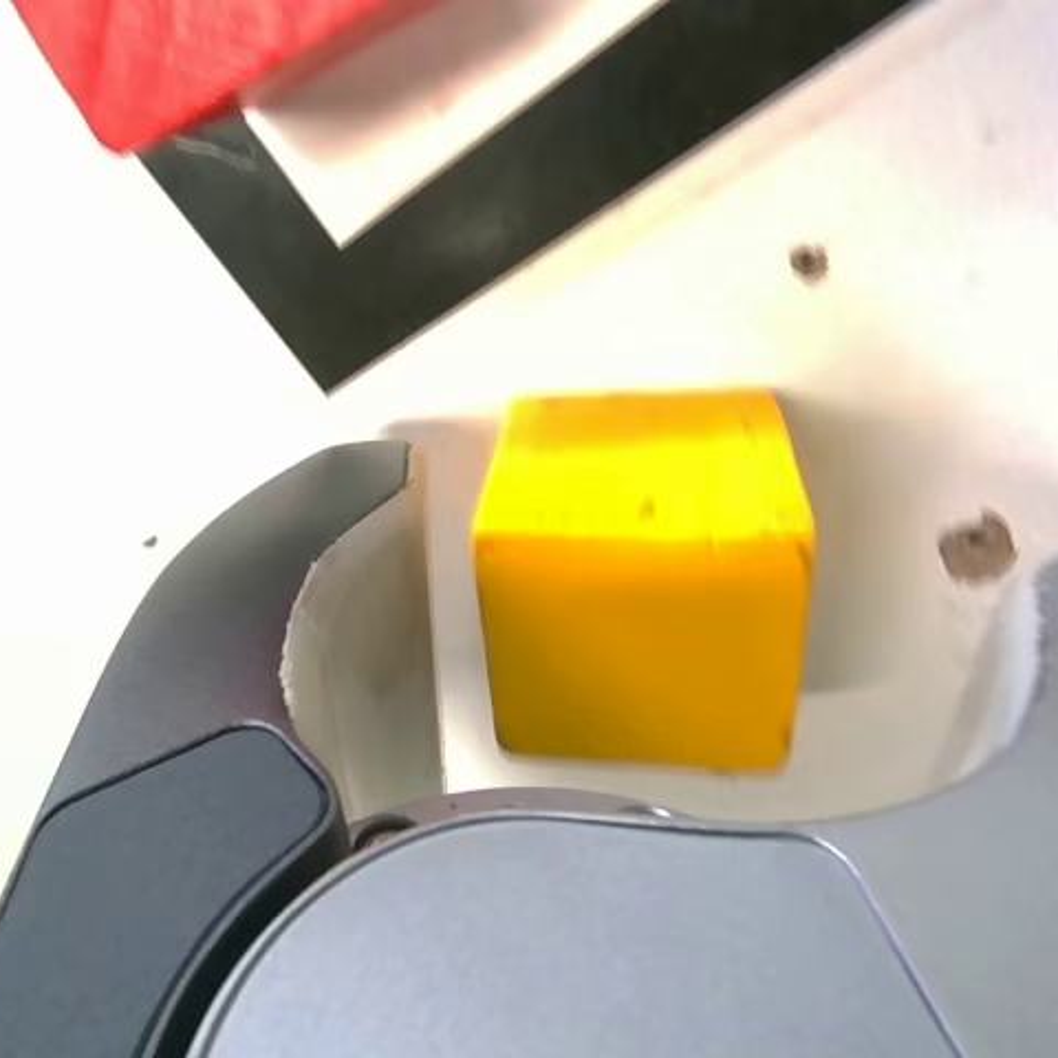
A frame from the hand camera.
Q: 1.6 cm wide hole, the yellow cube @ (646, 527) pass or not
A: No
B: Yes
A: A
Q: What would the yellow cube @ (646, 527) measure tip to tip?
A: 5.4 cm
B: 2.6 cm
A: A
